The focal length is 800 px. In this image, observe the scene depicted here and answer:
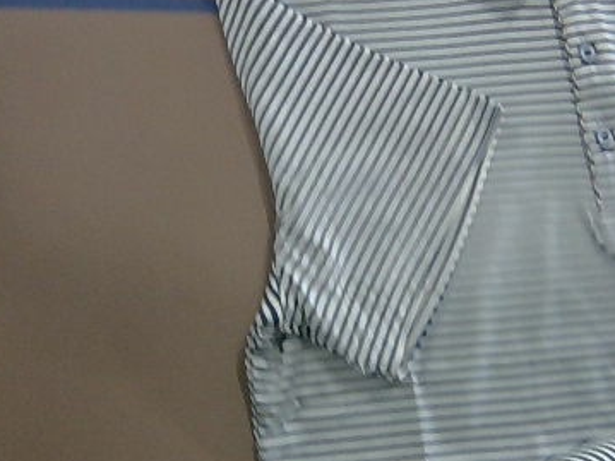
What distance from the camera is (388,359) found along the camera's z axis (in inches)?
16.82

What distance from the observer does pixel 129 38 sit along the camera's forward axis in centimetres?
45.7

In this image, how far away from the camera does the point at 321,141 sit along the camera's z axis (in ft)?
1.48

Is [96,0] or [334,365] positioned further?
[96,0]

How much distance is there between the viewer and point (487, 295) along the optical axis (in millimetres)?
442

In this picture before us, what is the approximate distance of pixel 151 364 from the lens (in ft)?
1.42

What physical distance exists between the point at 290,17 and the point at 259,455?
246 millimetres

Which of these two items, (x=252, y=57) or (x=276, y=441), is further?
(x=252, y=57)

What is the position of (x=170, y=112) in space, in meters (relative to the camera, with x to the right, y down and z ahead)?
(-0.077, -0.066, 0.452)

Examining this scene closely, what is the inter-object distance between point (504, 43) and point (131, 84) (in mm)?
217

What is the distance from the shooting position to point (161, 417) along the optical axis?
1.404ft

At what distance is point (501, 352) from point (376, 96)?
16.0cm

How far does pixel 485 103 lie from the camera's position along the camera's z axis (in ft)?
1.51

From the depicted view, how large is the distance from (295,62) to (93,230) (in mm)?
147

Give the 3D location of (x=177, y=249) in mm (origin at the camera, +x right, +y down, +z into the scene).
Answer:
(-72, 10, 442)

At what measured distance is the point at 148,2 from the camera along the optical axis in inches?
18.14

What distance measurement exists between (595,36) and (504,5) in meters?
0.06

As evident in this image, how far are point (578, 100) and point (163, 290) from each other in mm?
262

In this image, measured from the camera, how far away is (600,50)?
46.7cm

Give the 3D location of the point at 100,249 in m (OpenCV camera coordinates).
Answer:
(-0.113, 0.010, 0.439)

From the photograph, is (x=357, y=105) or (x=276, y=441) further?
(x=357, y=105)
